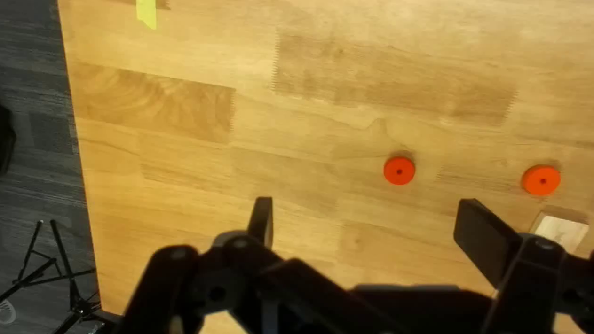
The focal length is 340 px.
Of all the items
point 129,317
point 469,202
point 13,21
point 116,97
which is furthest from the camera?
point 13,21

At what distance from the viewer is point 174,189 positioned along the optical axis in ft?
1.640

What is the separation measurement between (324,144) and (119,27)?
28.6cm

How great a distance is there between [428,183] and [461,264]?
0.135 metres

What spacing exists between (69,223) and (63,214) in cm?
5.8

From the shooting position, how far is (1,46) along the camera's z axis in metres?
1.475

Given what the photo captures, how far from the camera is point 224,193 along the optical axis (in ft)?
1.602

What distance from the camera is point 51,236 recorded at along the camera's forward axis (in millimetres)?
1857

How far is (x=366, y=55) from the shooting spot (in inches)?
15.22

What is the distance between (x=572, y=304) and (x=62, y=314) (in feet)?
8.383

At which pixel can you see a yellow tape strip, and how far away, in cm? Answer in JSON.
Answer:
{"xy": [146, 12], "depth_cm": 40.8}

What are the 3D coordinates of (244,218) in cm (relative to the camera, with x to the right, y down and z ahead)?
(-7.6, 7.4, 50.0)

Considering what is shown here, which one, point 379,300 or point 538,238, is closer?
point 379,300

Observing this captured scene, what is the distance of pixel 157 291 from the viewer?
0.297ft

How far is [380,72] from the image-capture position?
0.391 meters

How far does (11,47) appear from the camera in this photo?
1469 millimetres

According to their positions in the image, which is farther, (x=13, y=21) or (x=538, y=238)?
(x=13, y=21)

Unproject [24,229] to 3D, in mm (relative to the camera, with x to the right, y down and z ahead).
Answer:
(-1472, 338, 1872)
